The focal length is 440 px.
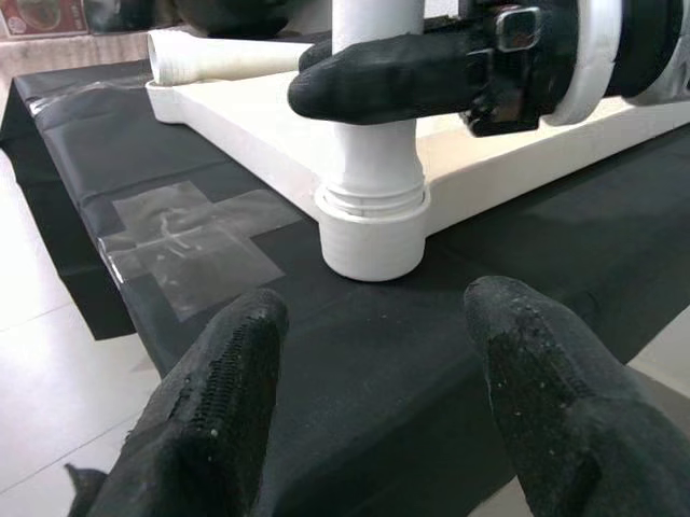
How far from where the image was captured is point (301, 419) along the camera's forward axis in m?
0.148

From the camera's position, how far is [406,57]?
0.139 m

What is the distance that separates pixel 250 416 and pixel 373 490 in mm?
98

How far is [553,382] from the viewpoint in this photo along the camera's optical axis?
0.212ft

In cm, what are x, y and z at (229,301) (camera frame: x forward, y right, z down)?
(19.7, -5.6, 1.8)

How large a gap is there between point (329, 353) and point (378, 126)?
90 millimetres

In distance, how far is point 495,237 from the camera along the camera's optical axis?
0.764 ft

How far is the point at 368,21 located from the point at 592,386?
5.18 inches

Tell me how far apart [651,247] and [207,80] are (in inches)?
15.50

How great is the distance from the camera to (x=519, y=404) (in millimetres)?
74

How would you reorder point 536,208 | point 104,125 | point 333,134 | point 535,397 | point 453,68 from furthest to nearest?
point 104,125 > point 536,208 > point 333,134 > point 453,68 > point 535,397

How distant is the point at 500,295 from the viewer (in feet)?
0.278

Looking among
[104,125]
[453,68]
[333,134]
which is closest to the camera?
[453,68]

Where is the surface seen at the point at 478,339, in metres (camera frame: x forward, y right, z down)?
(0.092, 0.027, 0.017)

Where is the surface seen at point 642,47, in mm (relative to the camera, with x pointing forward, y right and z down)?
(140, 95, -70)

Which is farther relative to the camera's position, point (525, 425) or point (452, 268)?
point (452, 268)

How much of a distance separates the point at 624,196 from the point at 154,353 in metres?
0.281

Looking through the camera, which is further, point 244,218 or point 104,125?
point 104,125

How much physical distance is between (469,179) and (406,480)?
149mm

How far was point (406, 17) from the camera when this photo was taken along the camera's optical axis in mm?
144

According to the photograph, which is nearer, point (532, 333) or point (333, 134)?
point (532, 333)

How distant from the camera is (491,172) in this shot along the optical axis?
23.7 centimetres

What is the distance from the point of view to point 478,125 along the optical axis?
0.161 meters
